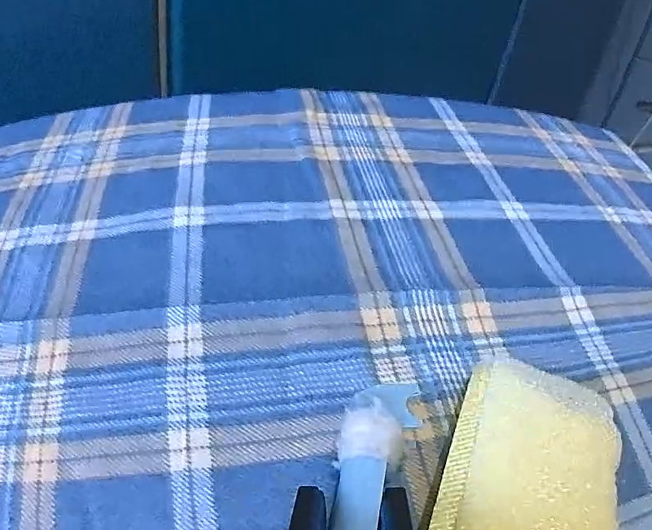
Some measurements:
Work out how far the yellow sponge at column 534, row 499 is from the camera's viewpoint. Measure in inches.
4.0 in
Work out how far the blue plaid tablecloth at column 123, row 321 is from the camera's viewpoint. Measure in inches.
6.4 in
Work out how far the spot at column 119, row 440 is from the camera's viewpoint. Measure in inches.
5.1 in
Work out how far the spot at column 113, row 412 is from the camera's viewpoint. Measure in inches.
5.4 in
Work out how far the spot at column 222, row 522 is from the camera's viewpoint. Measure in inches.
4.6 in
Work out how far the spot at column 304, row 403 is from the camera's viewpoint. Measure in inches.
5.7 in
